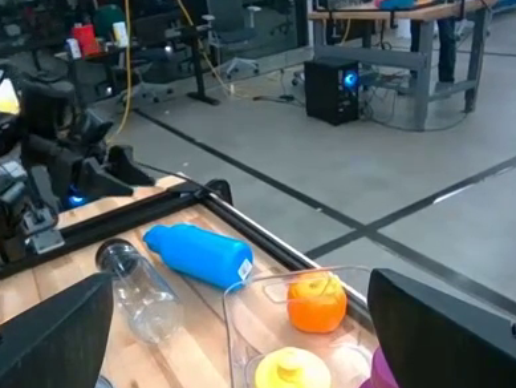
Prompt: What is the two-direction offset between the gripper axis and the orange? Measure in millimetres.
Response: Right by 120 millimeters / down by 217 millimeters

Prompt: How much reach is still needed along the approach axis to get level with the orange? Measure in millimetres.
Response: 359 millimeters

